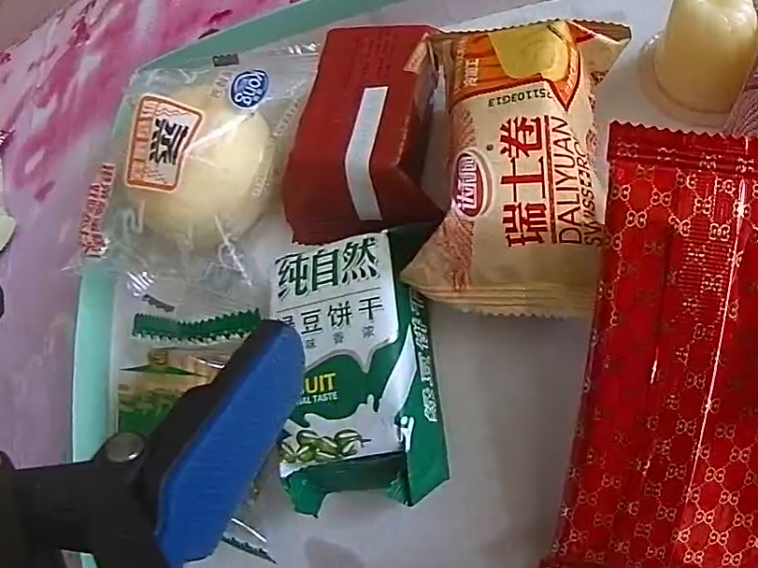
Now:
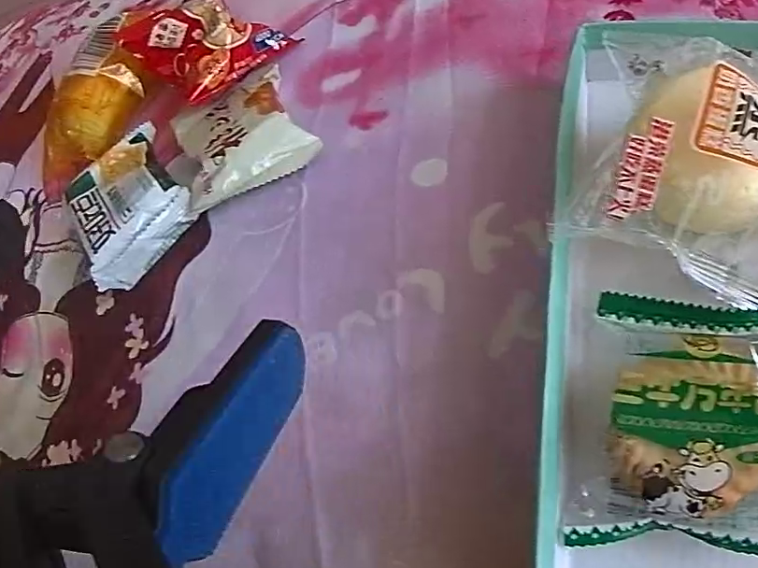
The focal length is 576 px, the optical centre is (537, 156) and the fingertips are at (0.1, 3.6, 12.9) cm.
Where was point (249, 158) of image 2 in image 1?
out of view
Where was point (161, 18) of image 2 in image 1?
out of view
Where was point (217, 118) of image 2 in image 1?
out of view
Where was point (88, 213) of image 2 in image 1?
out of view
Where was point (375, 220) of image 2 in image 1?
[37, 280]
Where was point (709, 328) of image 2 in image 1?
[190, 339]
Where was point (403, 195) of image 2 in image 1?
[53, 254]
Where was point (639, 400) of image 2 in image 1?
[133, 409]
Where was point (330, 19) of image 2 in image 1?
[32, 106]
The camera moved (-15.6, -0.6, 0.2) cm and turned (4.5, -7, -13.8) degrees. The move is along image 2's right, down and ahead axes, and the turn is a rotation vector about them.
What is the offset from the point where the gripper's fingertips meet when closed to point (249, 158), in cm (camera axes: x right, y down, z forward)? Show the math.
In image 1: out of view, so can't triangulate
Depth ~ 21.9 cm
Right of the camera ~ -12.0 cm
Down from the camera ~ 0.1 cm
From the fingertips = (right, down, depth) - fingertips = (-12.0, 0.1, 21.9) - (0.1, 3.6, 12.9) = (-12.1, -3.5, 9.0) cm
Between the fingers? no
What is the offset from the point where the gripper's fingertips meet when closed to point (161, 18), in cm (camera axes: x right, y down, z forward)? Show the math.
In image 1: out of view, so can't triangulate
Depth ~ 23.9 cm
Right of the camera ~ -19.0 cm
Down from the camera ~ -7.0 cm
From the fingertips = (right, down, depth) - fingertips = (-19.0, -7.0, 23.9) - (0.1, 3.6, 12.9) = (-19.1, -10.6, 11.0) cm
Between the fingers? no
